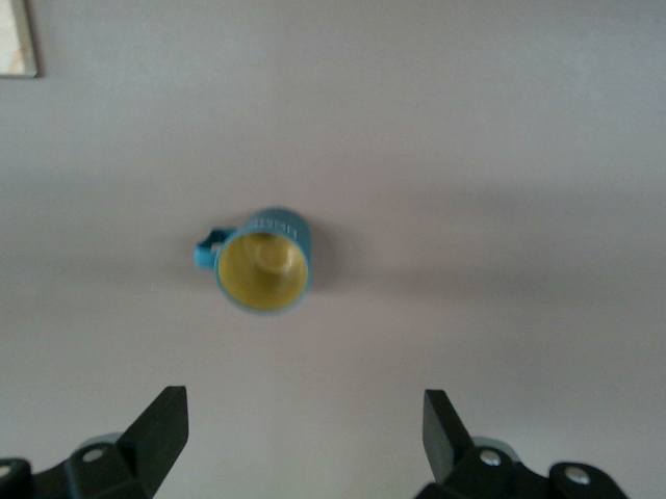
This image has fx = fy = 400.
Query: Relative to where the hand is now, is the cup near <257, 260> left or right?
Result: left
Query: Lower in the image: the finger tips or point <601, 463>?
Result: Point <601, 463> is lower in the image.
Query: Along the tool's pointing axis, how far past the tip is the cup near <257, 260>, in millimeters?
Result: 285 mm or so.
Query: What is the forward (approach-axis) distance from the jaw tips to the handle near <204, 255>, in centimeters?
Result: That'd be 20.4 cm.
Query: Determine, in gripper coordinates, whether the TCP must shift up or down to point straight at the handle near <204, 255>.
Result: You'd move up.
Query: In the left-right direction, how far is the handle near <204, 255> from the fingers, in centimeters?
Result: It's 10.5 cm left.
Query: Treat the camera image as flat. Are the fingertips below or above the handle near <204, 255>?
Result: In the camera image, the fingertips are below the handle near <204, 255>.
